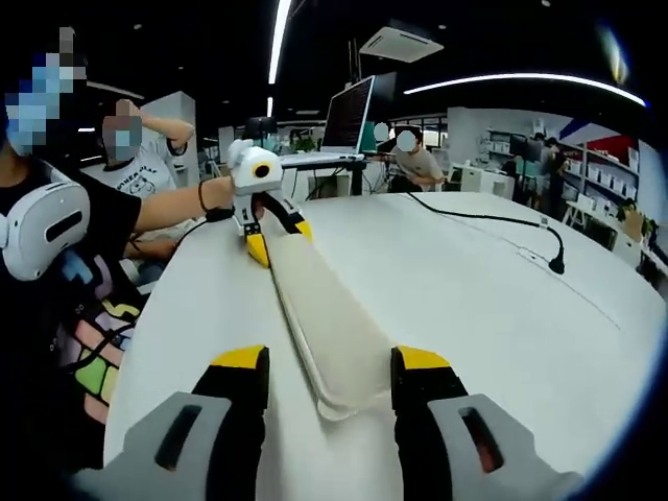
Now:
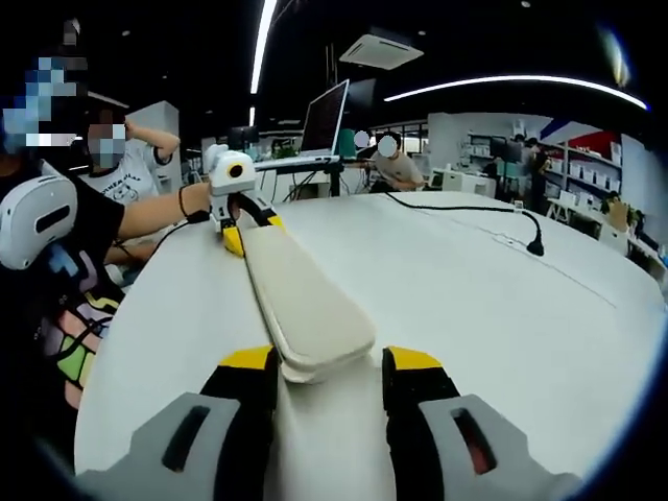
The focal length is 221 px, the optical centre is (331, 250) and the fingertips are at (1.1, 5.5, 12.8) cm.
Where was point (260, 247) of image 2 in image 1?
[287, 258]
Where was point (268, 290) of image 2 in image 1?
[294, 302]
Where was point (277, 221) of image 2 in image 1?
[305, 229]
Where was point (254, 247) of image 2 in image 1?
[280, 258]
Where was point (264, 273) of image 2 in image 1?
[290, 285]
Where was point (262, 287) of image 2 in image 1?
[288, 299]
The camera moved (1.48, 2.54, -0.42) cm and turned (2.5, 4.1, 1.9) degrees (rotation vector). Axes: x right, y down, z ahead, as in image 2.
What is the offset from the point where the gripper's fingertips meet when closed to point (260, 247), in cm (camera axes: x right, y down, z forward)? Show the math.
Match in image 1: (287, 258)
Lens distortion: small
With the camera's turn undone = (287, 258) rotated by (-2.5, -4.1, -1.9) degrees = (271, 270)
Parallax in y = 270 − 247 = 23 px
Pixels from centre = 270 − 250 = 20 px
Depth = (focal length × move down − pixels from centre × move ahead) ÷ parallax = (221 × 2.54 − 20 × (-0.42)) ÷ 23 = (561.34 − (-8.4)) ÷ 23 = 569.74 ÷ 23 = 24.8 cm
Right of the camera ≈ -8.2 cm
Down from the camera ≈ -0.3 cm
From the fingertips = (right, down, depth) − fingertips = (-8.2, -0.3, 24.8) − (1.1, 5.5, 12.8) = (-9.3, -5.8, 12.0) cm
If I closed now, would that point be between the fingertips? no
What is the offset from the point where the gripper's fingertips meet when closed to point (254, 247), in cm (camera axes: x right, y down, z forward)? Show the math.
Match in image 1: (280, 258)
Lens distortion: small
With the camera's turn undone = (280, 258) rotated by (-2.5, -4.1, -1.9) degrees = (263, 270)
Parallax in y = 270 − 247 = 23 px
Pixels from centre = 270 − 250 = 20 px
Depth = (focal length × move down − pixels from centre × move ahead) ÷ parallax = (221 × 2.54 − 20 × (-0.42)) ÷ 23 = (561.34 − (-8.4)) ÷ 23 = 569.74 ÷ 23 = 24.8 cm
Right of the camera ≈ -9.0 cm
Down from the camera ≈ -0.3 cm
From the fingertips = (right, down, depth) − fingertips = (-9.0, -0.3, 24.8) − (1.1, 5.5, 12.8) = (-10.1, -5.8, 12.0) cm
If I closed now, would that point be between the fingertips? no
